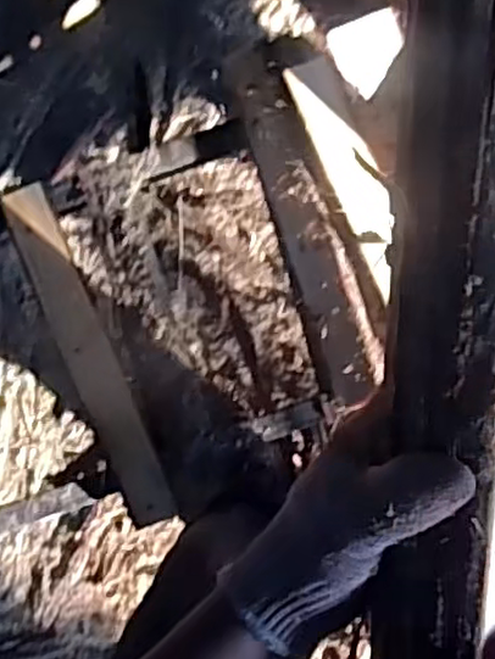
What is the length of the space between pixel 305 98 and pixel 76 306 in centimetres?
41.6

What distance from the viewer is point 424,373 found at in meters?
0.33

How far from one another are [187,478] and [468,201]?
811mm

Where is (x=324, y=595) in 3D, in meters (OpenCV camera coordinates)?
(0.037, 0.125, 0.352)

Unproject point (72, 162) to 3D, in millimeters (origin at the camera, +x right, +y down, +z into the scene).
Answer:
(-275, -266, 1283)

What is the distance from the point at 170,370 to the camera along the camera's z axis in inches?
42.44

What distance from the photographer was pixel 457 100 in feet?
1.05

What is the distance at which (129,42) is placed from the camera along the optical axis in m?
1.29

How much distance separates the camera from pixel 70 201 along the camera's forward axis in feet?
3.58

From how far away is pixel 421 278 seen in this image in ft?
1.09

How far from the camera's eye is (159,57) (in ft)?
4.22

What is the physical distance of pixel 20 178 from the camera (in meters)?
1.31

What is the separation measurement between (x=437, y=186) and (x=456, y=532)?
15.3cm

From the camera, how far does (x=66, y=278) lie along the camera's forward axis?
1.08 meters

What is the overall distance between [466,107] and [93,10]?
1111 mm

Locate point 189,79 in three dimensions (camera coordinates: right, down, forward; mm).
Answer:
(-88, -404, 1278)
